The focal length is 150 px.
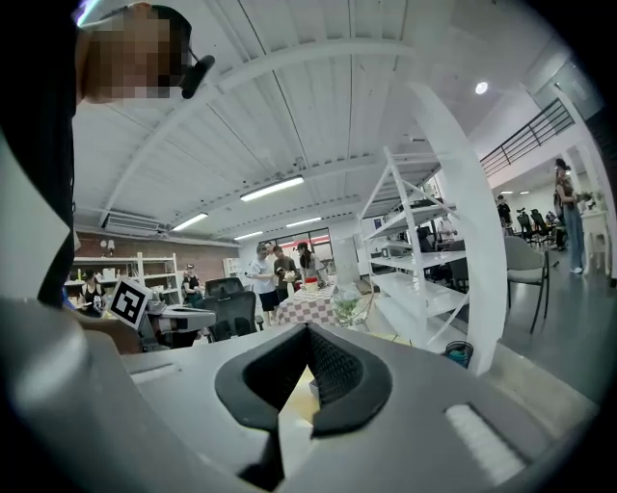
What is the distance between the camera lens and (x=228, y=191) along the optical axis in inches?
104.78

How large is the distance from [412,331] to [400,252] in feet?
3.35

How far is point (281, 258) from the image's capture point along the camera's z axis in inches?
103.07

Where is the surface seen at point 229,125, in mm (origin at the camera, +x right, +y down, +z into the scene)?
(-918, -1469, 1275)

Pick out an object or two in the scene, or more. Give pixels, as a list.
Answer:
- yellow table [295, 409]

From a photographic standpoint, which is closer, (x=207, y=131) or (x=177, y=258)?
(x=207, y=131)

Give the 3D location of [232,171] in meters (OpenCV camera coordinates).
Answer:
(-1.273, -1.332, 2.130)

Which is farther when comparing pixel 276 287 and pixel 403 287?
pixel 276 287

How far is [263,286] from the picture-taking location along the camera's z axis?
250.6cm

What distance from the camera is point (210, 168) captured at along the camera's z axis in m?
1.86

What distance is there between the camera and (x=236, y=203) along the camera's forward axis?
3.02 metres

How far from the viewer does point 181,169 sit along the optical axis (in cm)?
165.5

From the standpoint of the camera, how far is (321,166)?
2456 millimetres

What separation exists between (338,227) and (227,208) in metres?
3.51

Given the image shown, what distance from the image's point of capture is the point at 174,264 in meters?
3.06

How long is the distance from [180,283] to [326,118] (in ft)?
15.80

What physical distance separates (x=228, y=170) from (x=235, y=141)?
0.66 meters

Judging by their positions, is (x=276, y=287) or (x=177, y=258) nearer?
(x=276, y=287)
